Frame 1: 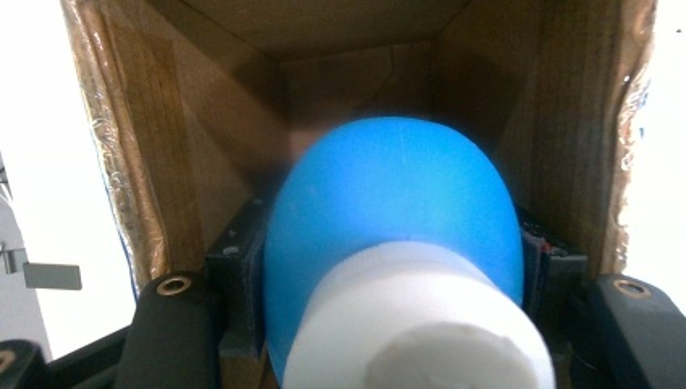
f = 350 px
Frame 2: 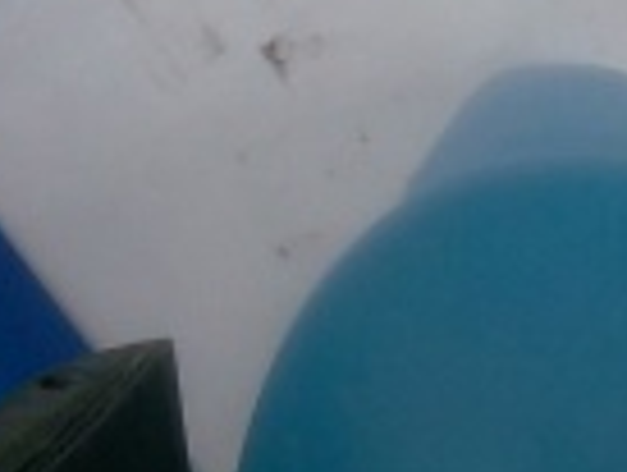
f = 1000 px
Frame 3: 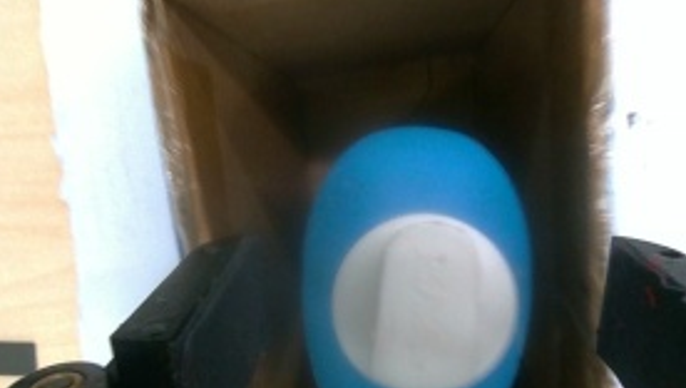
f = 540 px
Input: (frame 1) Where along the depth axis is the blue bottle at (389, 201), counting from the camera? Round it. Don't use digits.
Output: Three inches.
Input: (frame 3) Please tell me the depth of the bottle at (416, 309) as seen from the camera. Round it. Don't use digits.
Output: Four inches.
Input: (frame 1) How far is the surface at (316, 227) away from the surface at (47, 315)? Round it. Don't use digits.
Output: Thirteen inches.
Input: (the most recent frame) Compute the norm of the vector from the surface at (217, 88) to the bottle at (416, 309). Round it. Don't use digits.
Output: Four inches.
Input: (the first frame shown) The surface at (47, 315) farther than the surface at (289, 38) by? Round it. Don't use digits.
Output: Five inches.
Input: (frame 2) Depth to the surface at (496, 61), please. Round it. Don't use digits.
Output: Eight inches.
